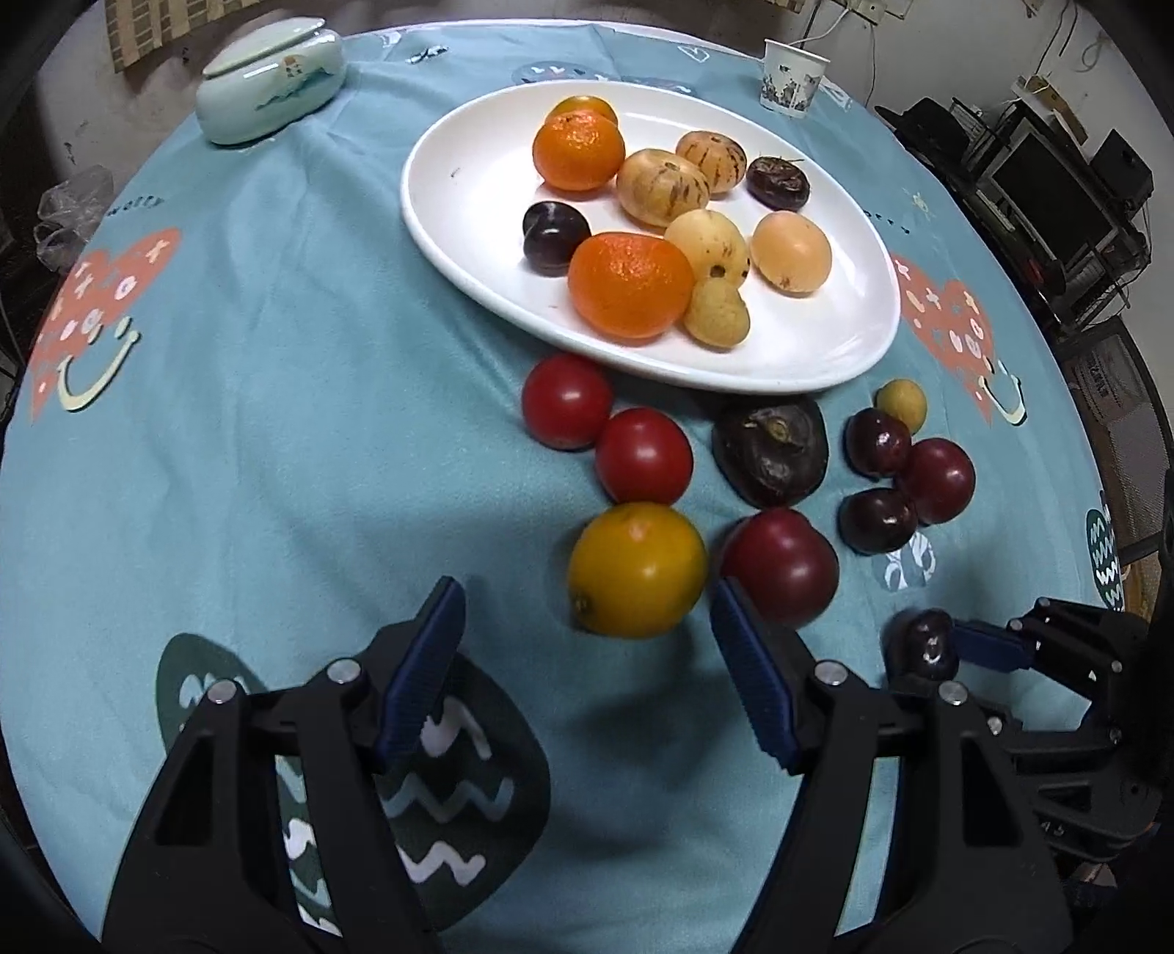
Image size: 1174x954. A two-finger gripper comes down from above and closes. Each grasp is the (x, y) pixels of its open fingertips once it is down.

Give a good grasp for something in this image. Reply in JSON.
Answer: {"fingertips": [[563, 675], [685, 492]]}

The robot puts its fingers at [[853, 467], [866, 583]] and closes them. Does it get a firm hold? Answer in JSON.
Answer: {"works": true}

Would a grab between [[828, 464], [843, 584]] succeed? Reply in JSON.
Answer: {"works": false, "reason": "slips"}

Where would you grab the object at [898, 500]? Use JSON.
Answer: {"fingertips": [[833, 448], [905, 598]]}

